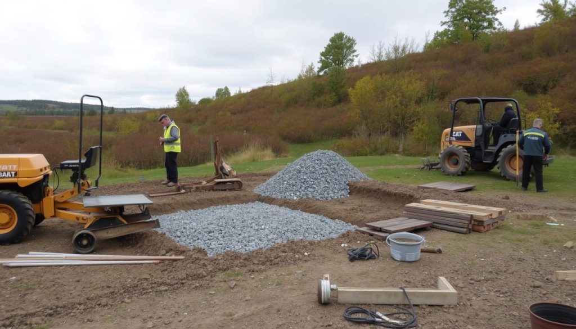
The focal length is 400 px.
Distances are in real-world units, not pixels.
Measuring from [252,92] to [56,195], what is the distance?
5398 centimetres

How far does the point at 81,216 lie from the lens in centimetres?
603

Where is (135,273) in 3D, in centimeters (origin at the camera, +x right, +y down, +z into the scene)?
(-186, 133, 495)

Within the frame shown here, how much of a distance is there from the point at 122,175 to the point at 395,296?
14873 millimetres

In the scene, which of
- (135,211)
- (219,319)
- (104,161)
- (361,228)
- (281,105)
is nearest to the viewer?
(219,319)

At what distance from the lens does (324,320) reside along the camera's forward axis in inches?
142

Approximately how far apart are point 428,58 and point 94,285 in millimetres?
43675

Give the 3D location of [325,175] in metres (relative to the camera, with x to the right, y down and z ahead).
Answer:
(0.98, 0.28, 10.48)

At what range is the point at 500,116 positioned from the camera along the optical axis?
1981 centimetres

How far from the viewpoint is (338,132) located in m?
33.5

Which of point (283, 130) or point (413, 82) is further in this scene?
point (283, 130)

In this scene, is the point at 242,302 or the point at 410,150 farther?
the point at 410,150

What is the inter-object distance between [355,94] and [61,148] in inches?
671

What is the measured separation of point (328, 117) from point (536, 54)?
18409 mm

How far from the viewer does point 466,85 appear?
3091cm

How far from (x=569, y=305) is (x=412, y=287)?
4.81 feet

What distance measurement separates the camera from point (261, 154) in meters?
21.2

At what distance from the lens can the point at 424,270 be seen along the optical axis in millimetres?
4840

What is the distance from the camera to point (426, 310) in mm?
3787

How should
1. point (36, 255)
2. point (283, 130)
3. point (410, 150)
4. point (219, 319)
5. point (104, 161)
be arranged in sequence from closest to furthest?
1. point (219, 319)
2. point (36, 255)
3. point (104, 161)
4. point (410, 150)
5. point (283, 130)

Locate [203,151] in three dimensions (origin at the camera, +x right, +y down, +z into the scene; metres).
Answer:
(-4.48, -0.69, 21.55)

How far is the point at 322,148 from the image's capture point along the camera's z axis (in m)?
31.4

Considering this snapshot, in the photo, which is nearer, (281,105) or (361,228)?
(361,228)
